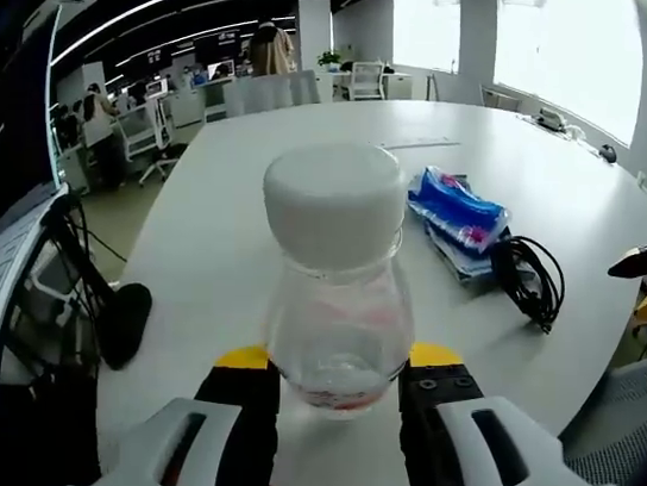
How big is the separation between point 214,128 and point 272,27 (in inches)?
81.96

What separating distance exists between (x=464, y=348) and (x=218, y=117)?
2875mm

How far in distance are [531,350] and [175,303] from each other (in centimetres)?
36.5

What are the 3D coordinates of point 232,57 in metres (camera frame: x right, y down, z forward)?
(-1.235, -2.382, 2.460)

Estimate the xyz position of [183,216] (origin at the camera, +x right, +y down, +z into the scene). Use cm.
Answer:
(-22.7, -4.1, 36.0)

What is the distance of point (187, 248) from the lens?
0.986 ft

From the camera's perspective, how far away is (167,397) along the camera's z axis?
0.509ft

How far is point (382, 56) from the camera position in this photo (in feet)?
12.437

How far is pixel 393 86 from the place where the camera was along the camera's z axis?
2.892 metres

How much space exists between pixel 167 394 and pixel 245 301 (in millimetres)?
124

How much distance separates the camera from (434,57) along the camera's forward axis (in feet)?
8.859

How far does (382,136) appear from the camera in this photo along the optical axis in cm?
58.4

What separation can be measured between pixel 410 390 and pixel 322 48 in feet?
19.846

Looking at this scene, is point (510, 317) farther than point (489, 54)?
No

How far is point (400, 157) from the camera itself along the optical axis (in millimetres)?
475

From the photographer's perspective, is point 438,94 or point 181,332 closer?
point 181,332

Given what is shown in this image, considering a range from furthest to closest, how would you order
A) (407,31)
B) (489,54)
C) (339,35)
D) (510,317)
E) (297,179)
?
(339,35) → (407,31) → (489,54) → (510,317) → (297,179)

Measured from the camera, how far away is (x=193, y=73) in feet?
10.641

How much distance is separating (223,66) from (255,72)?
2.369 feet

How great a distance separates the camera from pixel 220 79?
7.256 ft

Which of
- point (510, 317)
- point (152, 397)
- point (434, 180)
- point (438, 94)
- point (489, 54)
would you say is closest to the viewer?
point (152, 397)

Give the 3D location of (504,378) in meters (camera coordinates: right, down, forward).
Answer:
(0.151, 0.118, 0.149)
